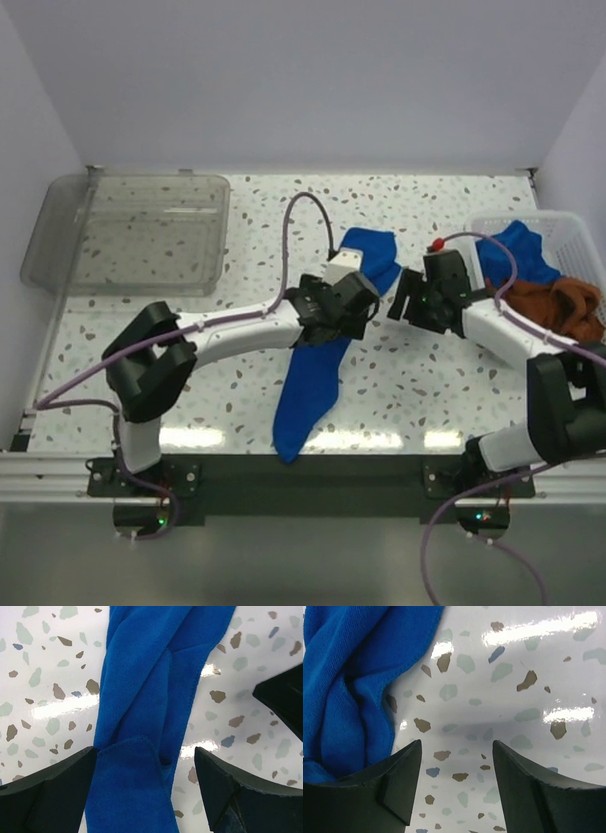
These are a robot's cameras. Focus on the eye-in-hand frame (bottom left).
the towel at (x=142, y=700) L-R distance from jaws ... Left 0.4 centimeters
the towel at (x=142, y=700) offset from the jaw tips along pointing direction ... 5.6 centimeters
